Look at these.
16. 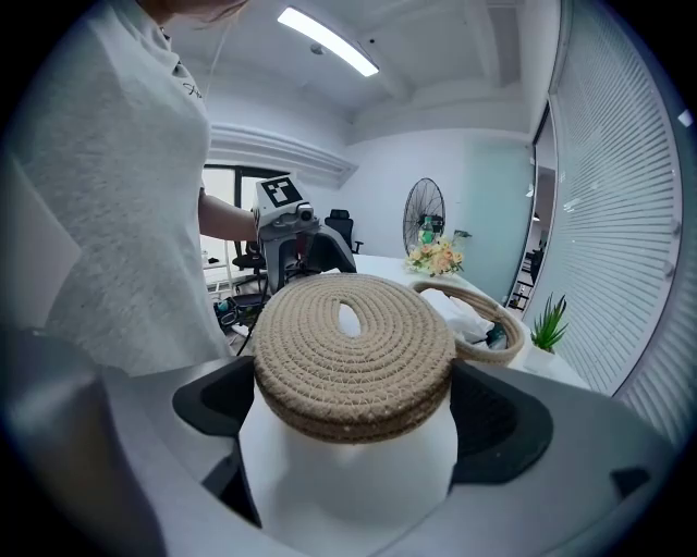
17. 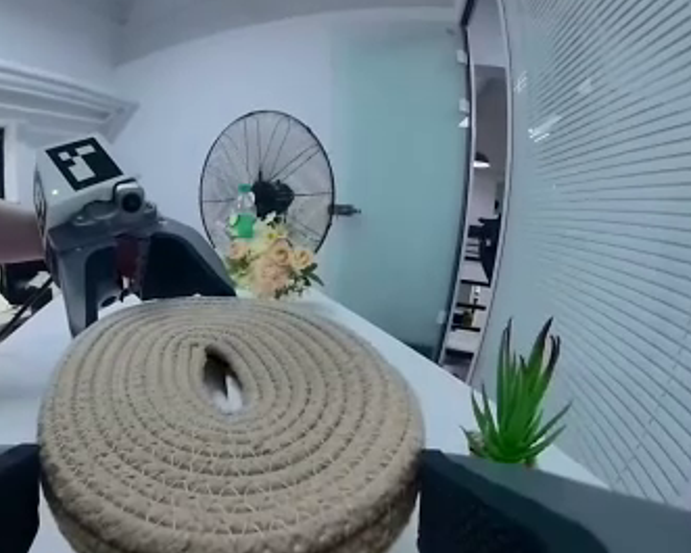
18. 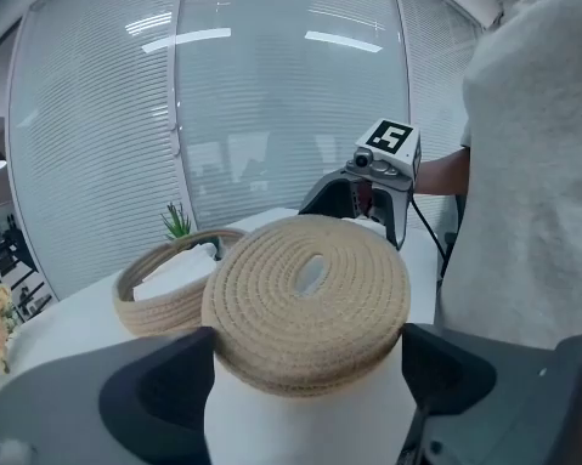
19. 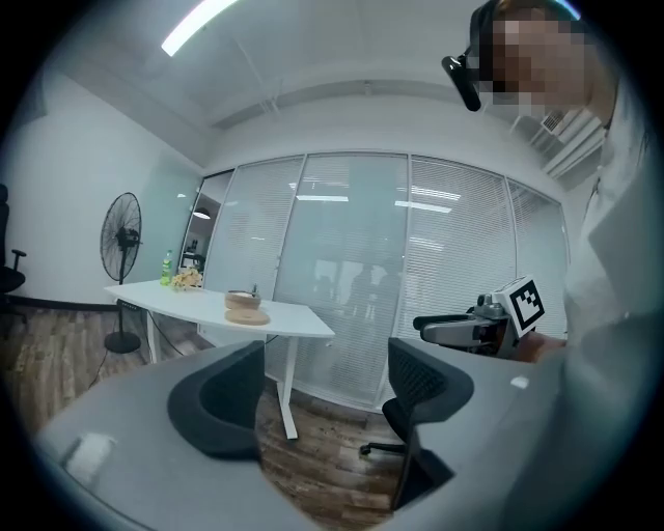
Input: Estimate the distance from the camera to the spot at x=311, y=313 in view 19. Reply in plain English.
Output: 1.08 m from the camera.
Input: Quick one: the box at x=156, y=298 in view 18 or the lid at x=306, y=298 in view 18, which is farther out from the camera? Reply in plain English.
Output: That's the box.
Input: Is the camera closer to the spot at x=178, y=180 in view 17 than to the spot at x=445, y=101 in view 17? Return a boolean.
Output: False
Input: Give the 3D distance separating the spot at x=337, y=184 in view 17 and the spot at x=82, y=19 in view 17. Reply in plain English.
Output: Approximately 2.91 m.
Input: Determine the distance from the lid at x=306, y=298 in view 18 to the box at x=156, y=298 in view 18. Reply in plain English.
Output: Estimated: 0.15 m.
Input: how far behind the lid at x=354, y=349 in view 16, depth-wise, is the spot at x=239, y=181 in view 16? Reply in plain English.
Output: It's 1.92 m farther away.
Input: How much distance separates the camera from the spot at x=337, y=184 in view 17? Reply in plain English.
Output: It's roughly 2.24 m from the lens.
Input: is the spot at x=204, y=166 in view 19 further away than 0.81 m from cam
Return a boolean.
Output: True
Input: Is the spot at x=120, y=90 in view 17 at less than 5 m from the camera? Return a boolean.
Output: True
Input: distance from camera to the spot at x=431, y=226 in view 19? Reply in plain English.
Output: I'd estimate 1.16 m.
